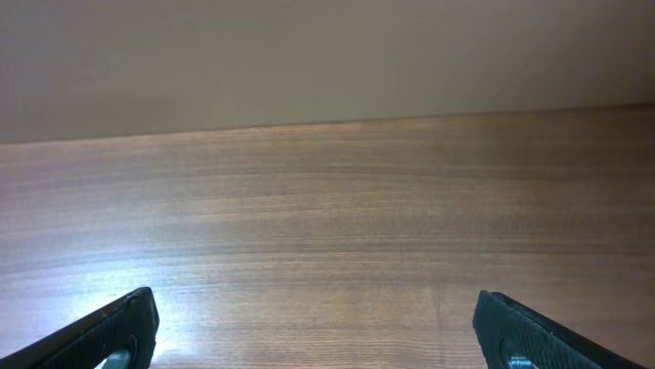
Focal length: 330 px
(1) Need depth of the spot at pixel (503, 337) from the camera. [centimetres] Reply in plain English.
Solution: The spot at pixel (503, 337) sits about 8.2cm away.
(2) What distance separates the spot at pixel (419, 140) from the camera (centimetres)? Reply in plain English.
Solution: I'd say 55.4cm.
(3) What is the depth value of the spot at pixel (558, 71) (centimetres)? Reply in plain English.
Solution: Approximately 50.0cm.
